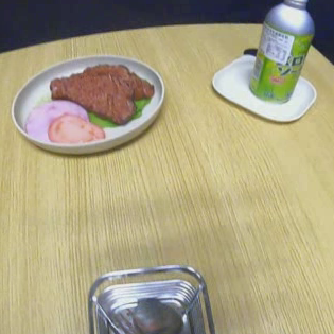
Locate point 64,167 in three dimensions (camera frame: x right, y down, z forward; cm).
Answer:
(-11.8, -0.1, 39.2)

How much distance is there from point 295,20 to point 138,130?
0.256m

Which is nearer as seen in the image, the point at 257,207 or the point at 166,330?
the point at 166,330

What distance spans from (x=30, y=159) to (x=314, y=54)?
0.554 m

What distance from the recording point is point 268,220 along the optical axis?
34.4 centimetres

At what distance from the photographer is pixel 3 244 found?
32.4 centimetres

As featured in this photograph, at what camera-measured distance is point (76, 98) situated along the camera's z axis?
450 mm

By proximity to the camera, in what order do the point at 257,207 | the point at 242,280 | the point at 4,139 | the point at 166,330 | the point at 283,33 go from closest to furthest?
the point at 166,330 < the point at 242,280 < the point at 257,207 < the point at 283,33 < the point at 4,139

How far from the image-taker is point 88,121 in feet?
1.424

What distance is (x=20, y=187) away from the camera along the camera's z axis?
1.231 feet

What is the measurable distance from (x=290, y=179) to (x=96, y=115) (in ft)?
0.845

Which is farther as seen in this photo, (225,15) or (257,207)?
(225,15)

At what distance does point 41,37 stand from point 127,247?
1.967 feet

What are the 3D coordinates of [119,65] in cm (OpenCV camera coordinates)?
(-6.7, -17.6, 49.5)

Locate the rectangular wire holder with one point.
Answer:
[153,325]

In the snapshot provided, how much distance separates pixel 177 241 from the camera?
0.327 m

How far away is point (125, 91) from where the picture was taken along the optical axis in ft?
1.447

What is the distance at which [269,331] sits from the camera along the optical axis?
0.264m
